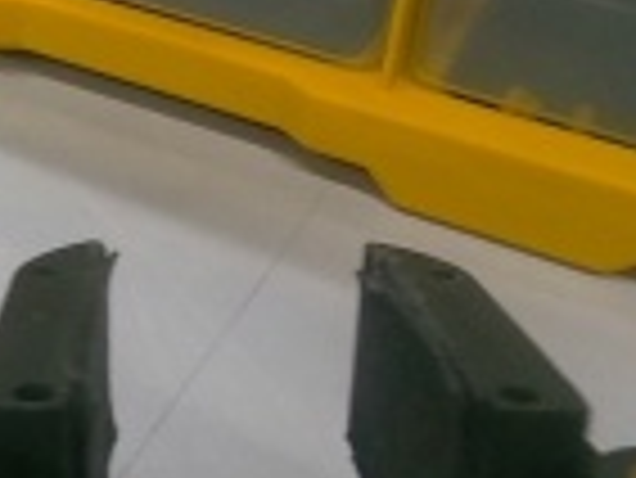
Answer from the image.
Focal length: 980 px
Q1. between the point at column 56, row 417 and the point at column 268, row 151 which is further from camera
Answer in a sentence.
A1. Of the two, the point at column 56, row 417 and the point at column 268, row 151, the farther is the point at column 268, row 151.

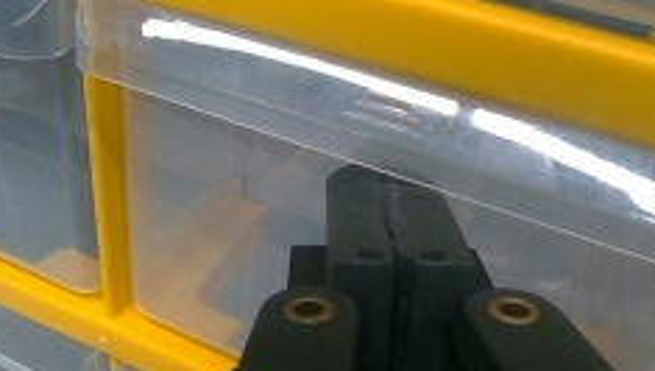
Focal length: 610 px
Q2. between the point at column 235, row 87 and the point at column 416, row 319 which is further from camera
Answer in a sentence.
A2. Of the two, the point at column 235, row 87 and the point at column 416, row 319, the farther is the point at column 235, row 87.

